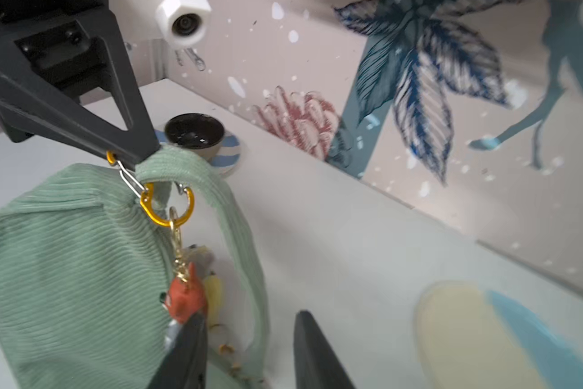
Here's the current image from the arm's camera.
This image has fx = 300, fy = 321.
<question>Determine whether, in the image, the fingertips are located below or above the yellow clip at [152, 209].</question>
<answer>In the image, the fingertips are below the yellow clip at [152, 209].</answer>
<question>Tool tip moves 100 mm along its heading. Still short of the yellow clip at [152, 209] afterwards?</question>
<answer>No.</answer>
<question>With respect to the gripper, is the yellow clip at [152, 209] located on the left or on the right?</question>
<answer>Left, as far as I can tell.</answer>
